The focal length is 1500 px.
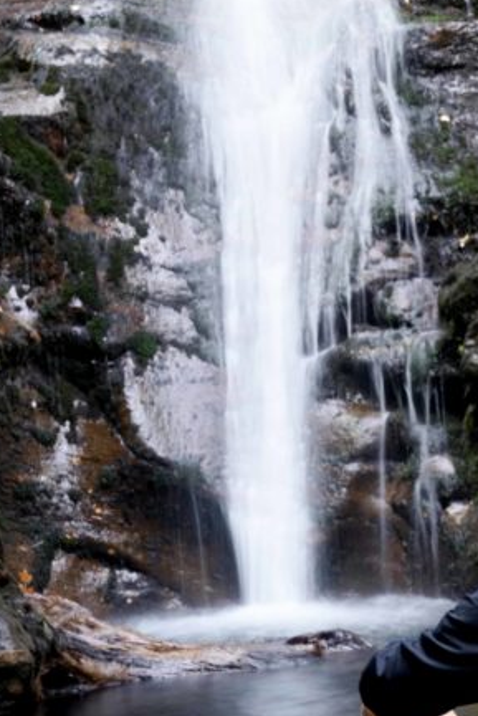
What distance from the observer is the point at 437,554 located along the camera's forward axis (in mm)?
8137

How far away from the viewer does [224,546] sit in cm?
816

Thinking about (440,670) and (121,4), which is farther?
(121,4)

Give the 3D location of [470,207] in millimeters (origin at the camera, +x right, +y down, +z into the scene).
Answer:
(1479, -962, 9504)

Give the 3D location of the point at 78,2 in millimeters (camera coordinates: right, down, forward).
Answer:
(-1057, -2347, 9932)

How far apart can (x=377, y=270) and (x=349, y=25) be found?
84.5 inches

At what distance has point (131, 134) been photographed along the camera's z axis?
9.30 metres

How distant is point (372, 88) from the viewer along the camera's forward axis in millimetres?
10035

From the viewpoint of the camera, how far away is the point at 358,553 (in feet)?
27.0

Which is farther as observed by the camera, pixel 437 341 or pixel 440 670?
pixel 437 341

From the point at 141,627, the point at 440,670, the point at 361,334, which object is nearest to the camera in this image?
the point at 440,670

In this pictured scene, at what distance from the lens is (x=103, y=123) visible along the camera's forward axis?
9.21 m

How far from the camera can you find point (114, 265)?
348 inches

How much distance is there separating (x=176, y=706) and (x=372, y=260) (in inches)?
153

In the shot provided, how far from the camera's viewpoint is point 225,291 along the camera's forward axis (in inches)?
358

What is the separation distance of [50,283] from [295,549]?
6.64ft

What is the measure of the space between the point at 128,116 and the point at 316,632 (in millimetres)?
3710

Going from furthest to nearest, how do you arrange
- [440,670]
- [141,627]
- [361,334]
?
[361,334]
[141,627]
[440,670]

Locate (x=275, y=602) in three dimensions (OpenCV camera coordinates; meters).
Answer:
(0.20, 1.29, 8.01)

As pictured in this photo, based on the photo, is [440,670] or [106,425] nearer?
[440,670]

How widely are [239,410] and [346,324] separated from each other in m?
0.94

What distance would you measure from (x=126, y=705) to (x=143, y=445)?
7.47 ft

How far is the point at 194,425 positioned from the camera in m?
8.47
